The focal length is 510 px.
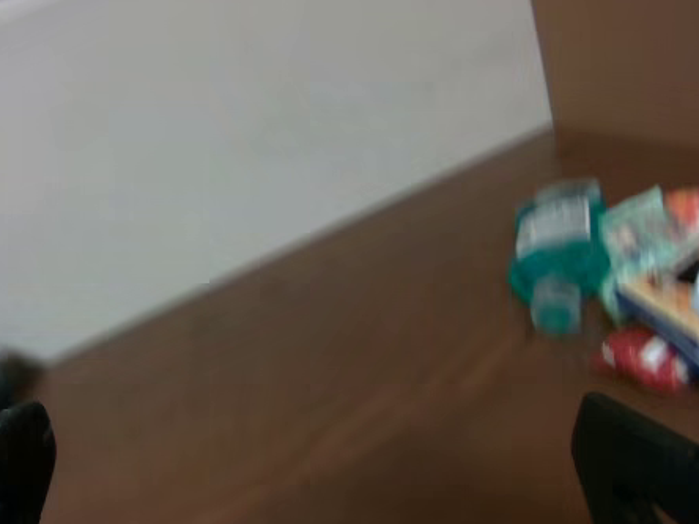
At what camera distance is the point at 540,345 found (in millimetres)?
376

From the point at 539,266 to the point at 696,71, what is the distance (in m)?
0.287

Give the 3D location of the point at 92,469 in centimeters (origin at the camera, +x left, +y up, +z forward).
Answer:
(21.1, -17.1, 40.0)

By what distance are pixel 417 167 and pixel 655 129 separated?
26.4 centimetres

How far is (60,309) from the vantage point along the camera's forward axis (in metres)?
0.568

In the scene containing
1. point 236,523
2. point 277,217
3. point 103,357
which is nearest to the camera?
point 236,523

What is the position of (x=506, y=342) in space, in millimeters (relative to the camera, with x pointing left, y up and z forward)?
(-114, -59, 387)

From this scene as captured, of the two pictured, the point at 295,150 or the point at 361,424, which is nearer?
the point at 361,424

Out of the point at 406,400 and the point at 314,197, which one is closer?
the point at 406,400

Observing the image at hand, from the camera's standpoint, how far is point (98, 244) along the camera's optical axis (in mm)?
560

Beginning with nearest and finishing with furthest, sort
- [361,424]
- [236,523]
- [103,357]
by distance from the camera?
1. [236,523]
2. [361,424]
3. [103,357]

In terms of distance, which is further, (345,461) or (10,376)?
(10,376)

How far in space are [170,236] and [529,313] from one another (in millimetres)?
400

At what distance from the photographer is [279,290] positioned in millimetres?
561

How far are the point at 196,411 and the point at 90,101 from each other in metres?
0.337

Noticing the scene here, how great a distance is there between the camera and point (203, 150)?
568mm

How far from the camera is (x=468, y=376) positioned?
14.53 inches

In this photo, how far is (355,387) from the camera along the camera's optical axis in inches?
15.54

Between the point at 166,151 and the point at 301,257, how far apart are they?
197 mm

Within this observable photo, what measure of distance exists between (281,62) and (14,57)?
0.270 meters

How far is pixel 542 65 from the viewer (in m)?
0.692

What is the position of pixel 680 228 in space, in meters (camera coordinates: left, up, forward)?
(-0.240, 0.024, 0.391)

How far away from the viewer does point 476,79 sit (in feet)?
2.176
